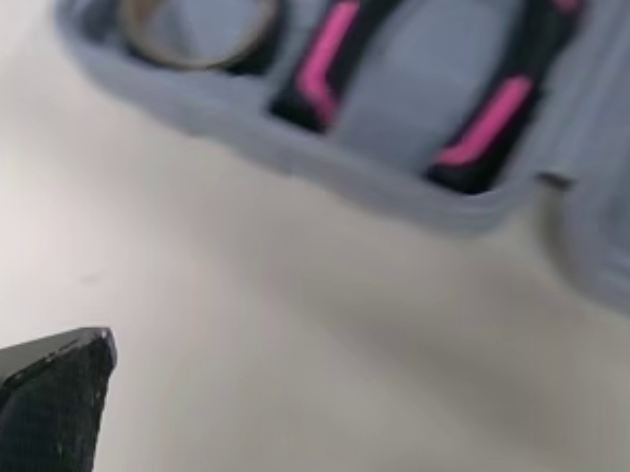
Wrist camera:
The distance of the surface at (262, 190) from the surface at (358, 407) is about 5.7 cm.
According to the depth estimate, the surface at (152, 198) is 19.8 cm from the camera.
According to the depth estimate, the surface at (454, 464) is 16.8 cm from the camera.
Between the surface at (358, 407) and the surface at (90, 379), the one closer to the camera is the surface at (90, 379).
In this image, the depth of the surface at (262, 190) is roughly 19.9 cm.
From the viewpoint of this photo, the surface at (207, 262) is 19.1 cm away.
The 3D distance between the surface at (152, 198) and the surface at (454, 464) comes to 9.1 cm.
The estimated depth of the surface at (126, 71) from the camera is 19.5 cm.
